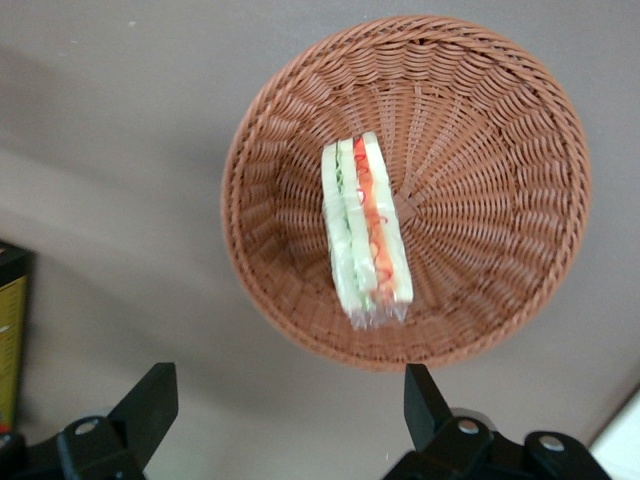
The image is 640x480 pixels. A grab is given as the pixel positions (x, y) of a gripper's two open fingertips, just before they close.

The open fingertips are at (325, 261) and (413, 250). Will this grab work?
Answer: Yes

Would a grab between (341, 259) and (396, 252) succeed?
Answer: No

